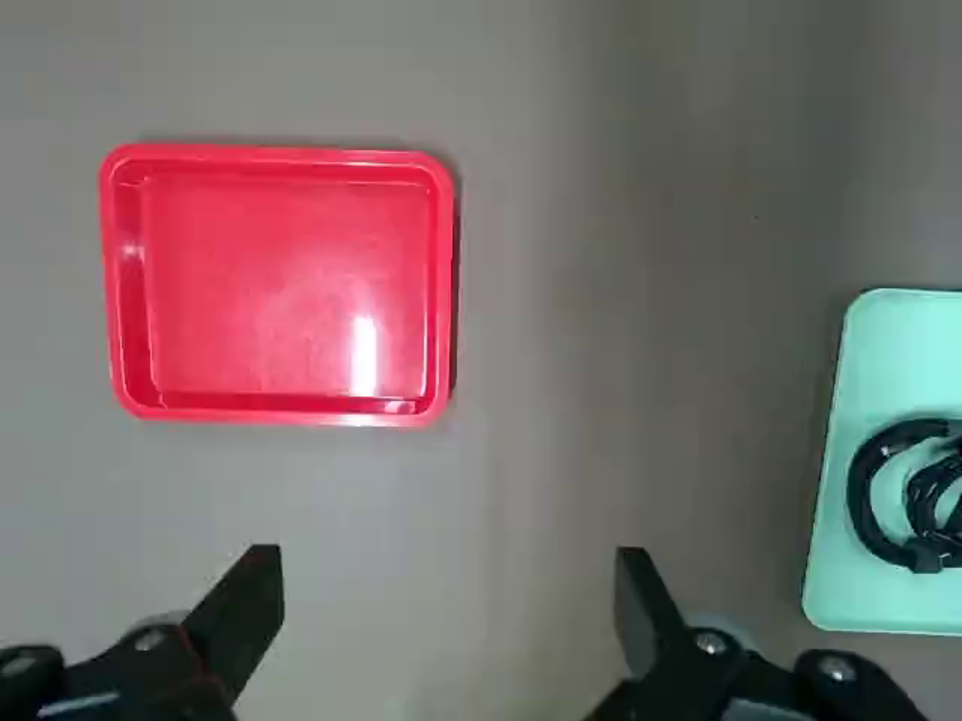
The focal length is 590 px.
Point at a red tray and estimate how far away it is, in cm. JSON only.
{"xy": [278, 277], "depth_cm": 58.9}
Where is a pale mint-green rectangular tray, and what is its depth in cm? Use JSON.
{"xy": [899, 356], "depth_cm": 60.9}
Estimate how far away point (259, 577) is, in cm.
12.7
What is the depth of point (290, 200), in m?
0.578
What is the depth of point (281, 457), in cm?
61.9
